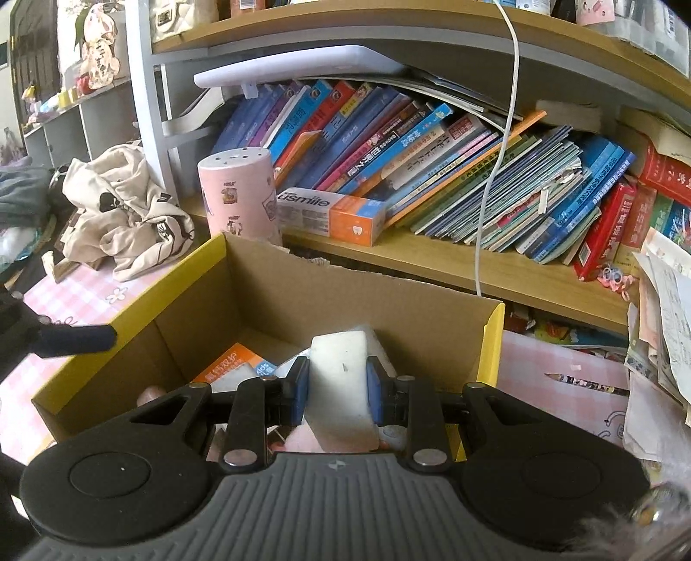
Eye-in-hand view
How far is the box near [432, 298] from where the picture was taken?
approximately 217 mm
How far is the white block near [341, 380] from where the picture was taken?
approximately 127 mm
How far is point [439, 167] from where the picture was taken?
approximately 353 mm
